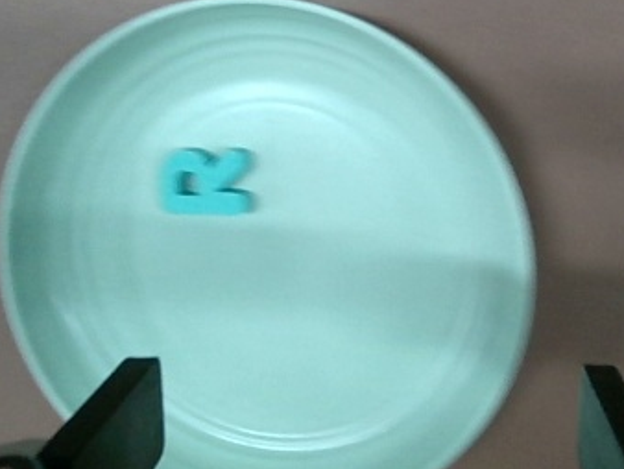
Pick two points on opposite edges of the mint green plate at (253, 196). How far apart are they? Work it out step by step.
Real span ≈ 20.0 cm
Edges: (56, 80), (479, 432)
Span in pixels = √((479 − 56)² + (432 − 80)²) = 550 px
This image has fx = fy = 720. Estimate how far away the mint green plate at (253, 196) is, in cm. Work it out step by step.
Depth = focal length × real span ÷ span in pixels = 720 × 20.0 ÷ 550 = 26.2 cm
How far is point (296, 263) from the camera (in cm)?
28.1
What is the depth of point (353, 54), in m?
0.259
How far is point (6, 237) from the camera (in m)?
0.269
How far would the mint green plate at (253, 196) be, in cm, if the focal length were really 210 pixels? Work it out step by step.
Depth = focal length × real span ÷ span in pixels = 210 × 20.0 ÷ 550 = 7.6 cm
